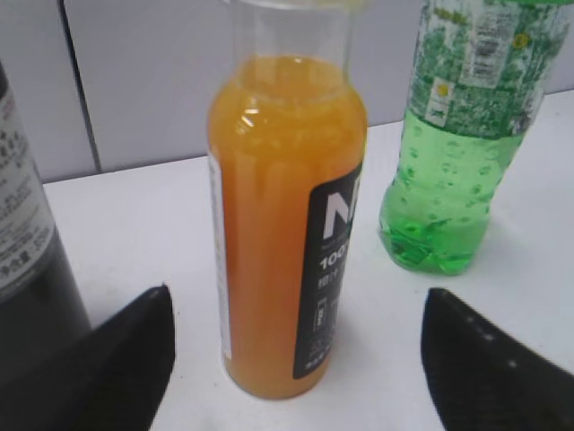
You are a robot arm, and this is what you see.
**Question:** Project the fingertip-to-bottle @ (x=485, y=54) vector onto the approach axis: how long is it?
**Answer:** 9.4 centimetres

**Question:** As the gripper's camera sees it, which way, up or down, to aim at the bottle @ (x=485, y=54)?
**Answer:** up

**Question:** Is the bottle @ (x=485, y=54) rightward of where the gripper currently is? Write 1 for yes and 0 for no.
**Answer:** 1

